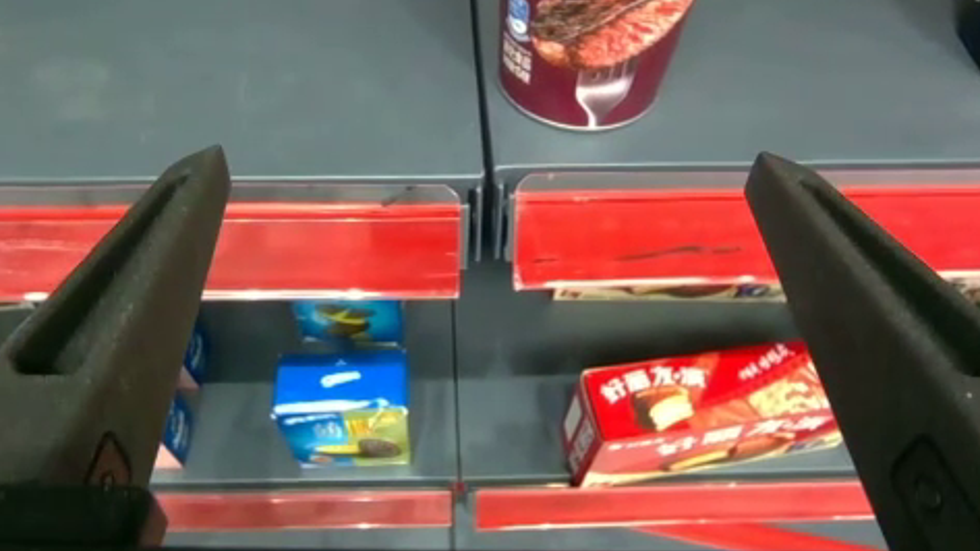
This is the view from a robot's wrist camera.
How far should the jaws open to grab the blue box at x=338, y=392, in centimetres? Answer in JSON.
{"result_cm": 8.9}
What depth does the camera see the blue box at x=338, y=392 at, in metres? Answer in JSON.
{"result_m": 0.455}
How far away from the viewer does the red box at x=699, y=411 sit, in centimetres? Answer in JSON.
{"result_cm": 47.3}
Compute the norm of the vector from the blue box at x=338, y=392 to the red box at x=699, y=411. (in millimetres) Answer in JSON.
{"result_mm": 251}
